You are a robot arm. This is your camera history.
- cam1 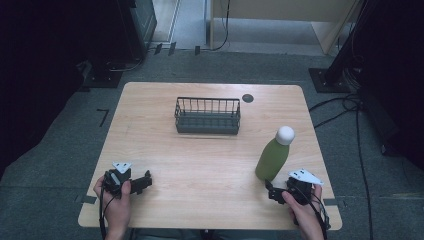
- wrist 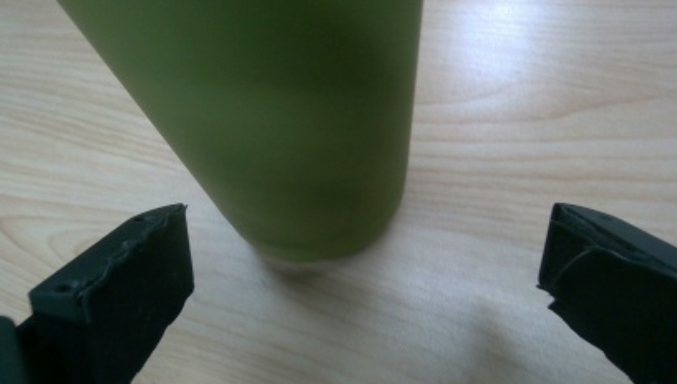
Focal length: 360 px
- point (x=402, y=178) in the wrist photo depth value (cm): 11
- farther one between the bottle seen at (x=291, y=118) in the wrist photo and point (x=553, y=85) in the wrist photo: point (x=553, y=85) in the wrist photo
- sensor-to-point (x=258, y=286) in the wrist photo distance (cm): 13
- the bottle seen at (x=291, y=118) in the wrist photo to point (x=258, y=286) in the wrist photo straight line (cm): 8
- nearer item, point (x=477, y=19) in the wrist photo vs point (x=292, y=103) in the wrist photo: point (x=292, y=103) in the wrist photo
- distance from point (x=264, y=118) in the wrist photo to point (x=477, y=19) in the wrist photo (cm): 18
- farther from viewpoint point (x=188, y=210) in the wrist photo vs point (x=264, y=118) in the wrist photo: point (x=188, y=210) in the wrist photo
